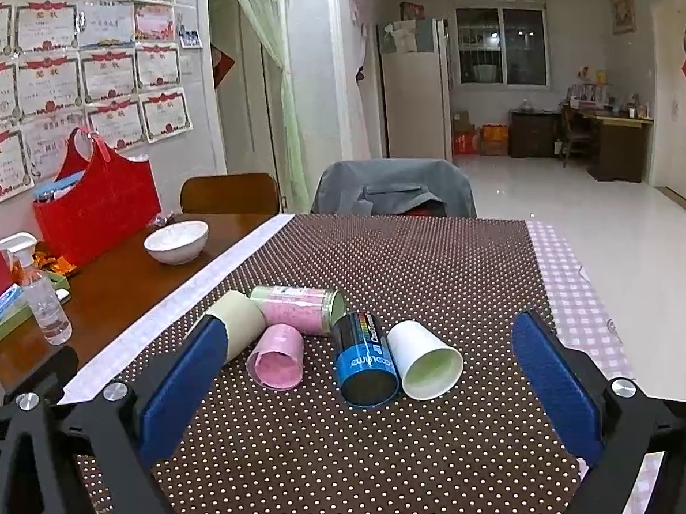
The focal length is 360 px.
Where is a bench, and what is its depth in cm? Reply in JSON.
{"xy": [368, 465], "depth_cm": 28.8}
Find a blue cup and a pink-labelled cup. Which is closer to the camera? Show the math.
Blue cup: pixel (365, 359), depth ≈ 35.4 cm
Pink-labelled cup: pixel (299, 301), depth ≈ 46.9 cm
Comparison: 35.4 < 46.9
Closer: blue cup
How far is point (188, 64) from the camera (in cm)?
140.0
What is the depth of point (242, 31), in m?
2.20
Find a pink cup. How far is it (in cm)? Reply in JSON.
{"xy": [279, 357], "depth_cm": 40.0}
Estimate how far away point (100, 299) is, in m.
0.59
